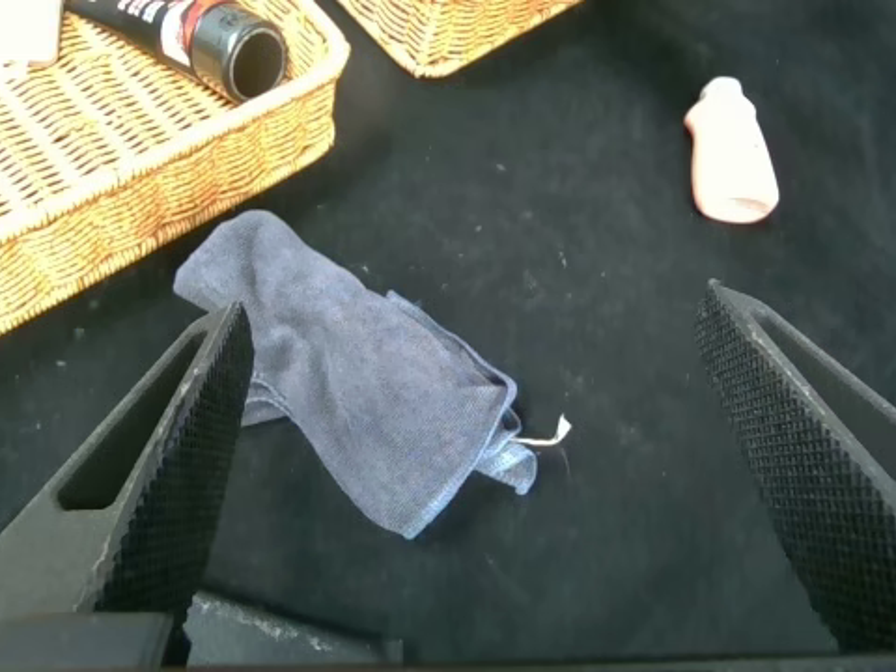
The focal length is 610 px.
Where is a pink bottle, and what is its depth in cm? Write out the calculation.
Location: (738, 195)
Edges: (693, 161), (763, 143)
Apparent size = sqrt((763 - 693)^2 + (161 - 143)^2) = 72 px
Real size: about 4.9 cm
Distance from the camera = focal length * real size / apparent size = 610 * 4.9 / 72 = 41.5 cm
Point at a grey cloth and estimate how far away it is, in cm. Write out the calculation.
Location: (385, 389)
Edges: (188, 257), (471, 471)
Apparent size = sqrt((471 - 188)^2 + (471 - 257)^2) = 355 px
Real size: about 16.0 cm
Distance from the camera = focal length * real size / apparent size = 610 * 16.0 / 355 = 27.5 cm
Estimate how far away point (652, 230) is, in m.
0.400
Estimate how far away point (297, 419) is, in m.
0.274
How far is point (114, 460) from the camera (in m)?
0.081
